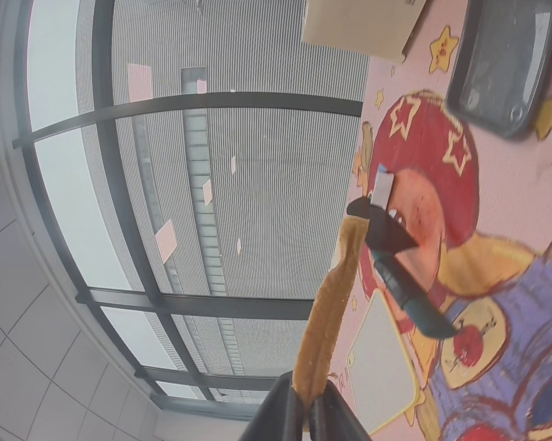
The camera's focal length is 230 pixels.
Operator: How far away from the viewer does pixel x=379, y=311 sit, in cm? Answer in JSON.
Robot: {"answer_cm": 33.8}
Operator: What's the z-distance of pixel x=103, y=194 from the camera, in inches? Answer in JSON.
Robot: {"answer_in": 56.5}
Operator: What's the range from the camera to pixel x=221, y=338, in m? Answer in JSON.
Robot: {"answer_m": 2.061}
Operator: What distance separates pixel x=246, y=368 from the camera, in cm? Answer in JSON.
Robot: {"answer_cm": 232.5}
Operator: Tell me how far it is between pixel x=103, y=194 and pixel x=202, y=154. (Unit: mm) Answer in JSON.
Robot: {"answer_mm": 804}
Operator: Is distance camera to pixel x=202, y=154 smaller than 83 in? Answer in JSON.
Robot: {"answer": true}
